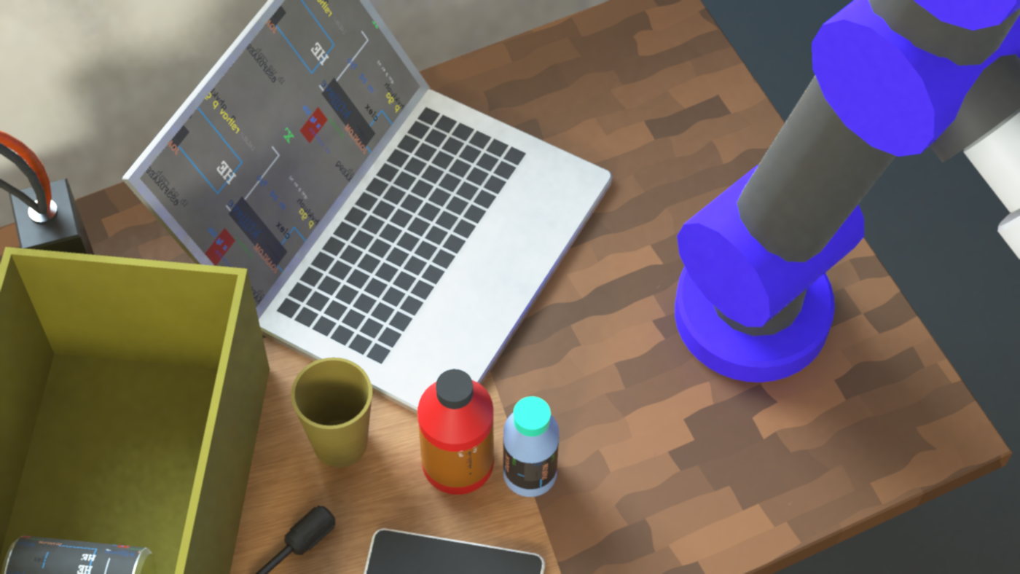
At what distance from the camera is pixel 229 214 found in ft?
5.237

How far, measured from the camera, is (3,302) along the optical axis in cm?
146.8

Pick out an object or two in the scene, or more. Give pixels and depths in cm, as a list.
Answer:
- screwdriver (304,535): 150.8 cm

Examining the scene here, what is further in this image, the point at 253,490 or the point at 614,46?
the point at 614,46

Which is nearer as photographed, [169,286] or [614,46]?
[169,286]

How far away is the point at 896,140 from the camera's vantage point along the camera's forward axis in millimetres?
1218

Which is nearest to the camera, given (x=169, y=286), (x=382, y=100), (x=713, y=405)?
(x=169, y=286)

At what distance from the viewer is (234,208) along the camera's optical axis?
5.251 ft

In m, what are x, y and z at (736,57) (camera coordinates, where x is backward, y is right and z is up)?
(-1.801, 0.226, 0.229)

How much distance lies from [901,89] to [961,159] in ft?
5.196

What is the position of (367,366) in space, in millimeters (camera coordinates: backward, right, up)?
(-1603, -126, -71)

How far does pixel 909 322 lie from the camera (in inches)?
64.72

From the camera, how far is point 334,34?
1.671 metres

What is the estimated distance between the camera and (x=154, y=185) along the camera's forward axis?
1537 mm

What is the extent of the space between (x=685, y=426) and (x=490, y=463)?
17.9 centimetres

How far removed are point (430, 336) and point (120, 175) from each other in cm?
46.8

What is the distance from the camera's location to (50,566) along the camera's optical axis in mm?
1435

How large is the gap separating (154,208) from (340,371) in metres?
0.212
